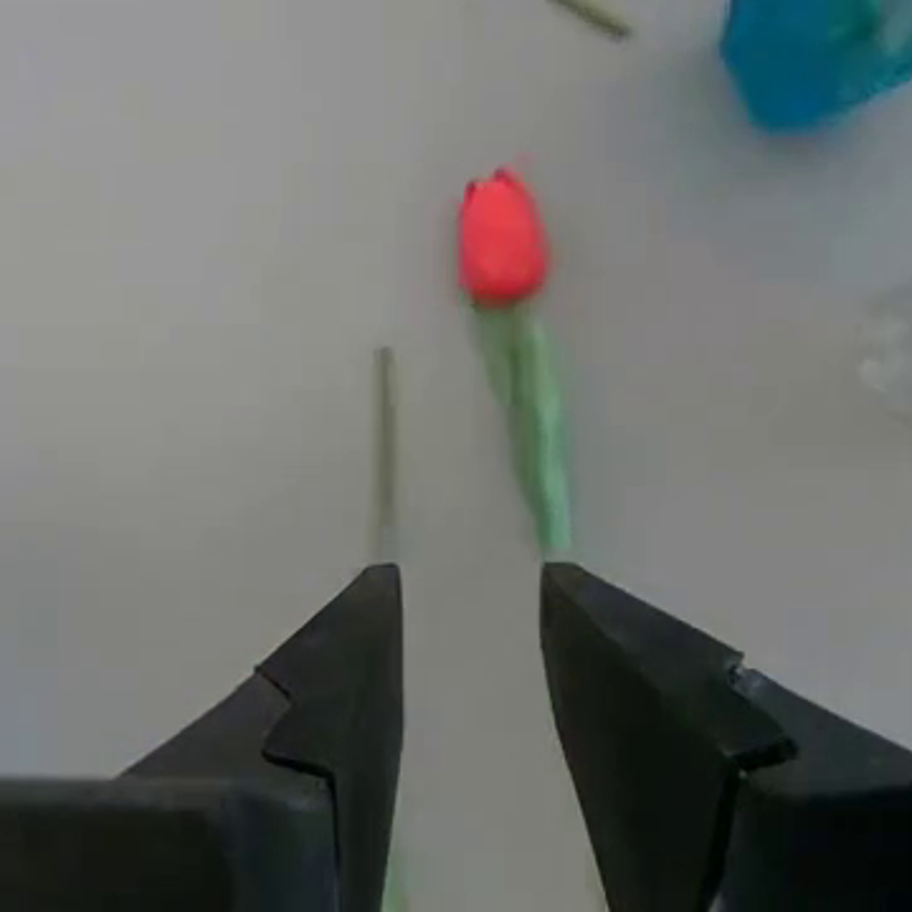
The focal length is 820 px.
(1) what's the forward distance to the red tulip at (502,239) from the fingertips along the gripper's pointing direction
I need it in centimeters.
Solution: 21.7
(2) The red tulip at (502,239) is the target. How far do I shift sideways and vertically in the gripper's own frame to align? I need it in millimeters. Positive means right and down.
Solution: (31, -30)
